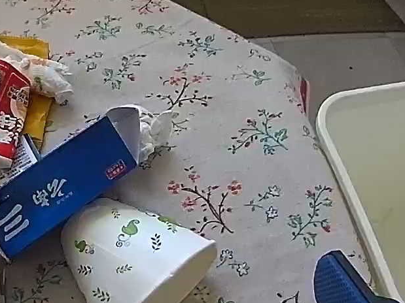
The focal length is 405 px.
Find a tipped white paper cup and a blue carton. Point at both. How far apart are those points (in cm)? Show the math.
Tipped white paper cup: pixel (139, 271), depth ≈ 22.1 cm
Blue carton: pixel (54, 199), depth ≈ 23.9 cm
Difference across the image ≈ 6.5 cm
Depth difference = 23.9 − 22.1 = 1.8 cm
Total distance = √(difference across the image² + depth difference²) = √(6.5² + 1.8²) = 6.7 cm
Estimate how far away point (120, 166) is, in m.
0.26
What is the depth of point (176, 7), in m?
0.44
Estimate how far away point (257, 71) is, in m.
0.37
